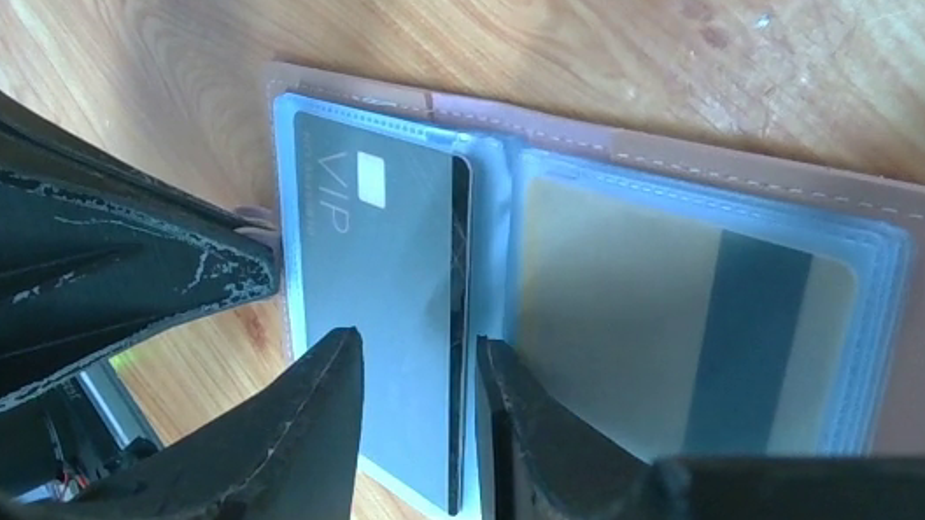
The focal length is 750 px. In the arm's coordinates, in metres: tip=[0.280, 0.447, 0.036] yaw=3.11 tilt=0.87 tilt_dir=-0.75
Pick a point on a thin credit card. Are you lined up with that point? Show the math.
Thin credit card: at (384, 186)
Going straight down, the gripper lands at: (444, 333)
Offset right in the image ≈ -0.016 m
Offset up in the image ≈ 0.029 m
Image right, in the arm's axes = (cos(yaw), sin(yaw)) = (cos(3.11), sin(3.11)) = (-1.000, 0.032)
Image up, in the arm's axes = (-sin(yaw), cos(yaw)) = (-0.032, -1.000)
Move = offset right × image right + offset up × image up = -0.016 × (-1.000, 0.032) + 0.029 × (-0.032, -1.000) = (0.015, -0.030) m
Target = tip + move = (0.280, 0.447) + (0.015, -0.030) = (0.295, 0.417) m
Length of the move = √(0.015² + (-0.030)²) = 0.034 m
Lined up (within 0.02 m)? 0.034 ≥ 0.02, so no
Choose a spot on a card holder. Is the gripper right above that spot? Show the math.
Card holder: at (869, 335)
Going straight down, the gripper lands at: (444, 333)
Offset right in the image ≈ 0.076 m
Offset up in the image ≈ 0.023 m
Image right, in the arm's axes = (cos(yaw), sin(yaw)) = (cos(3.11), sin(3.11)) = (-1.000, 0.032)
Image up, in the arm's axes = (-sin(yaw), cos(yaw)) = (-0.032, -1.000)
Move = offset right × image right + offset up × image up = 0.076 × (-1.000, 0.032) + 0.023 × (-0.032, -1.000) = (-0.077, -0.021) m
Target = tip + move = (0.280, 0.447) + (-0.077, -0.021) = (0.203, 0.426) m
Length of the move = √((-0.077)² + (-0.021)²) = 0.080 m
Lined up (within 0.02 m)? 0.080 ≥ 0.02, so no
